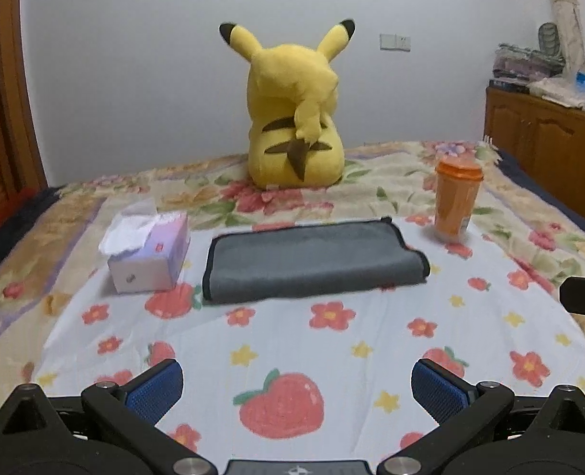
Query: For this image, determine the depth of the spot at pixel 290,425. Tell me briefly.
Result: Approximately 27.0 cm.
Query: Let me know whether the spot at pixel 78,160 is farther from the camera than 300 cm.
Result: nope
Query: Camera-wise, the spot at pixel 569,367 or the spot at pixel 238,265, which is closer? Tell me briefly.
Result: That's the spot at pixel 569,367.
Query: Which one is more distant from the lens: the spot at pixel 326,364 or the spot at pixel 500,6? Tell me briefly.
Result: My answer is the spot at pixel 500,6.
